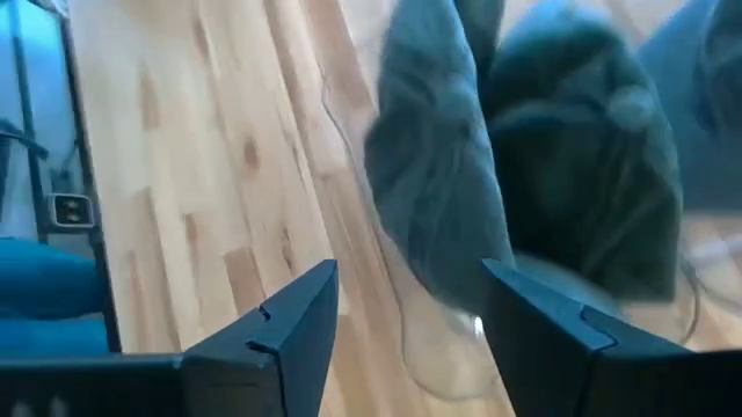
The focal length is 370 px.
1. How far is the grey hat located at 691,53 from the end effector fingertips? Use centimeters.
24.9
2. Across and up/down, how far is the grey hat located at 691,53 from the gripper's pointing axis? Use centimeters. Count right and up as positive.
(18.5, 6.6)
